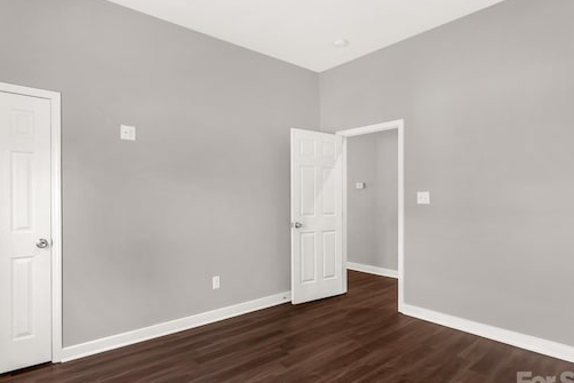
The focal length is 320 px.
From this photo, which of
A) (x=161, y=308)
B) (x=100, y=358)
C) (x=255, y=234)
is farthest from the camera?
(x=255, y=234)

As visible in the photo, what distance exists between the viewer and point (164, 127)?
126 inches

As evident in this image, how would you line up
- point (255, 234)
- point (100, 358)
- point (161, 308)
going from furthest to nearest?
point (255, 234) → point (161, 308) → point (100, 358)

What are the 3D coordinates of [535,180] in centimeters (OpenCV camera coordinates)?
(216, -10, 296)

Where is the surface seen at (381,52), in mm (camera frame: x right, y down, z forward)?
(1139, -1704, 4062)

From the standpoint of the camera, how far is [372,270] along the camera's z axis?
5.88 m

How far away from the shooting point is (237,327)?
3.33 metres

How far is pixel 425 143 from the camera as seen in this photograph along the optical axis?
368 cm

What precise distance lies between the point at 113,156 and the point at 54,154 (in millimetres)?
455

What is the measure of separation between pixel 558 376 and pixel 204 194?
336 cm

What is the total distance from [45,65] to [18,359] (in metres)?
2.35

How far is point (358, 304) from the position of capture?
409cm

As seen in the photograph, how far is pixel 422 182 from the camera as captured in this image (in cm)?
371

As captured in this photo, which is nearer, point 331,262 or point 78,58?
point 78,58

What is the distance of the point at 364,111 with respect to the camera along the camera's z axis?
424 cm

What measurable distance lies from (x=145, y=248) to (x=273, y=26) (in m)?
2.64

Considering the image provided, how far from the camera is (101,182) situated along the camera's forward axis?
9.20 ft

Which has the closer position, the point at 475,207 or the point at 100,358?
the point at 100,358

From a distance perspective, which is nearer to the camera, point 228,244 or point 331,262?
point 228,244

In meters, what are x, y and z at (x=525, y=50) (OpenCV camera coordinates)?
(2.11, -1.25, 3.03)

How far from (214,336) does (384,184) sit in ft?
13.0

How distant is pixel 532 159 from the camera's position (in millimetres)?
2982

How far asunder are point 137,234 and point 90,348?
1.03m
